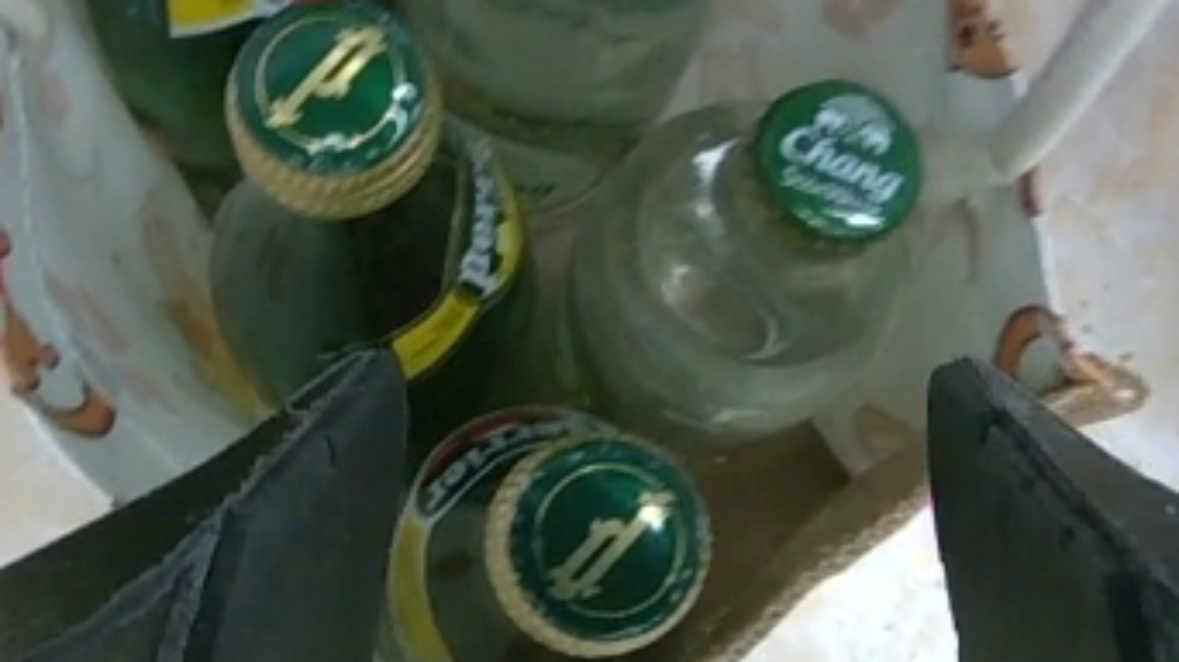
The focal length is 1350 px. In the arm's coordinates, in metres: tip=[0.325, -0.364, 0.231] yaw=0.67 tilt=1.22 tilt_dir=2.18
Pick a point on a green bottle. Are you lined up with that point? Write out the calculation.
Green bottle: pixel (353, 163)
Going straight down, the gripper lands at: (641, 431)
Gap right in the picture ≈ -0.038 m
Gap up in the picture ≈ 0.033 m
Picture right, in the arm's axes = (cos(yaw), sin(yaw)) = (cos(0.67), sin(0.67)) = (0.784, 0.621)
Picture up, in the arm's axes = (-sin(yaw), cos(yaw)) = (-0.621, 0.784)
Move = gap right × picture right + gap up × picture up = -0.038 × (0.784, 0.621) + 0.033 × (-0.621, 0.784) = (-0.050, 0.002) m
Goal = tip + move = (0.325, -0.364) + (-0.050, 0.002) = (0.275, -0.362) m
Distance to move = √((-0.050)² + 0.002²) = 0.050 m
Lined up (within 0.02 m)? 0.050 ≥ 0.02, so no
